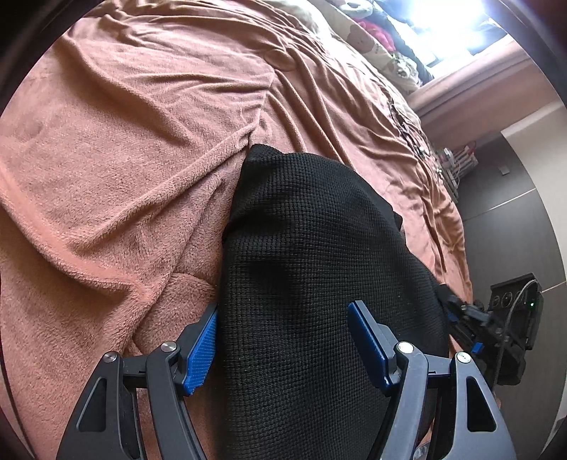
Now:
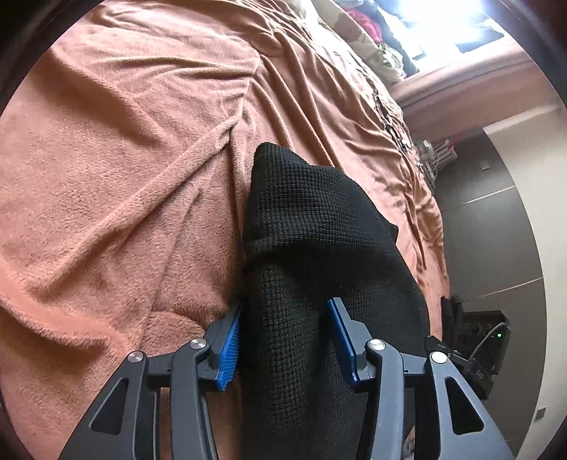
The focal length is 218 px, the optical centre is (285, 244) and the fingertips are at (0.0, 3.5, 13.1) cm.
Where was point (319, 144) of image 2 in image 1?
[332, 148]
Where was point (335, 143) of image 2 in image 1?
[348, 147]
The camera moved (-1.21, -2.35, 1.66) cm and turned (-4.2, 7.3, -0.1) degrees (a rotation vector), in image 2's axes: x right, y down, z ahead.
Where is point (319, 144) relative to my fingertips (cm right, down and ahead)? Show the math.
Match in image 1: (332, 148)
Lens distortion: too large to triangulate
Depth ≈ 21.7 cm
Right of the camera ≈ 3.7 cm
Down from the camera ≈ -10.9 cm
Offset = (right, down, depth) - fingertips = (3.7, -10.9, 21.7) - (0.0, 3.5, 13.1) = (3.7, -14.4, 8.6) cm
Between the fingers? no
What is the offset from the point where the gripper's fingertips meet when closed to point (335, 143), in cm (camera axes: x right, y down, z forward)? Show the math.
Match in image 1: (348, 147)
Lens distortion: too large to triangulate
Depth ≈ 26.8 cm
Right of the camera ≈ 6.8 cm
Down from the camera ≈ -13.7 cm
Offset = (right, down, depth) - fingertips = (6.8, -13.7, 26.8) - (0.0, 3.5, 13.1) = (6.8, -17.2, 13.7) cm
Between the fingers? no
